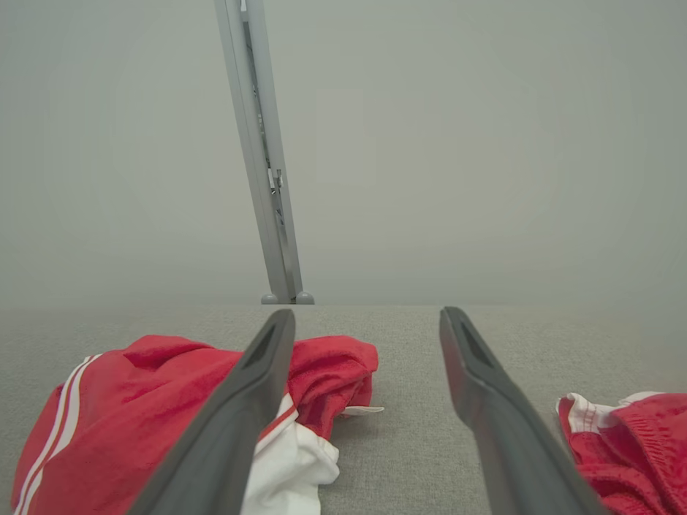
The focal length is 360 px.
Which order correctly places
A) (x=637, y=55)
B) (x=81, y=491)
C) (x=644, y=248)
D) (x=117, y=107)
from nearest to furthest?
(x=81, y=491), (x=637, y=55), (x=644, y=248), (x=117, y=107)

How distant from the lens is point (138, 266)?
83.3cm

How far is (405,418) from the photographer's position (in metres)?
0.273

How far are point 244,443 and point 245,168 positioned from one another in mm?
693

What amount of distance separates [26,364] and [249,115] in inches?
19.64

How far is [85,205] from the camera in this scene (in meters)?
0.797

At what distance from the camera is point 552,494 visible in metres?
0.051

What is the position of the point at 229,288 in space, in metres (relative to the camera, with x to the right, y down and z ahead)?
(-0.255, 0.072, 0.816)

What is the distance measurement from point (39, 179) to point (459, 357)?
0.998 metres

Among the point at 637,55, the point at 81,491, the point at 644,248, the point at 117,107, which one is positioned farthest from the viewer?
the point at 117,107

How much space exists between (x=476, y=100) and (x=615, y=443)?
54.3cm

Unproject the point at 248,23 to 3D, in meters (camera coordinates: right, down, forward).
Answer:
(-0.157, -0.386, 0.629)

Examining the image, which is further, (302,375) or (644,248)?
(644,248)

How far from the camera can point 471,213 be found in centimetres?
66.6

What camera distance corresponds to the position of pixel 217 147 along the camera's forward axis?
70.3 cm

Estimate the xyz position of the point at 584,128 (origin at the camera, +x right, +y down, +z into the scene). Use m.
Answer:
(0.395, -0.212, 0.582)

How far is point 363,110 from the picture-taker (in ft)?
2.100

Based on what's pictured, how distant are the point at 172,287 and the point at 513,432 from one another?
886 millimetres

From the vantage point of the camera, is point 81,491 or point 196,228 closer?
point 81,491

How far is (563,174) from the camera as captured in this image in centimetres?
61.2

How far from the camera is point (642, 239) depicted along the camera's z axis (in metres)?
0.621

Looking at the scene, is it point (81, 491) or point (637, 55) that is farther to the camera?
point (637, 55)

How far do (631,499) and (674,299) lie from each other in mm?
689
